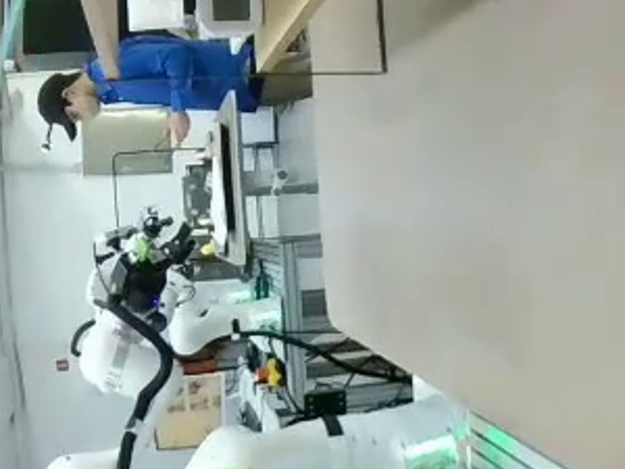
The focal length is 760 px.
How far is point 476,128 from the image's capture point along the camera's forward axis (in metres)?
0.702

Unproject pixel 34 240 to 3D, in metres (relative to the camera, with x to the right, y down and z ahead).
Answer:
(-1.955, 0.032, 5.103)

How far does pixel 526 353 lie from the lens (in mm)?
633

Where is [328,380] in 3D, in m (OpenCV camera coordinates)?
(0.055, 0.544, 2.799)

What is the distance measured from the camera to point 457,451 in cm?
99.8

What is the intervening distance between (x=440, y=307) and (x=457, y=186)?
0.150 meters

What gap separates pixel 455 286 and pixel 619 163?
13.40 inches

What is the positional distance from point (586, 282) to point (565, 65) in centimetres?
16.0

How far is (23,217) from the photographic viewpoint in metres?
5.078

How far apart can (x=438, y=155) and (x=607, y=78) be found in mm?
339

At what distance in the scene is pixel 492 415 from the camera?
71.1 centimetres

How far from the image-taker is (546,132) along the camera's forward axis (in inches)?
22.29

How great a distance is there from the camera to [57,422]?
527.0 cm

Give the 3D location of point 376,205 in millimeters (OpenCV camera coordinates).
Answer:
(87, -41, 1047)

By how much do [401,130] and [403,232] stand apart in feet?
0.423

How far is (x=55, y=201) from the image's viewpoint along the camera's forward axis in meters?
5.093

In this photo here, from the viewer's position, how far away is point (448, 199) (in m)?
0.790

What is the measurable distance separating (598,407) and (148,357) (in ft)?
2.876
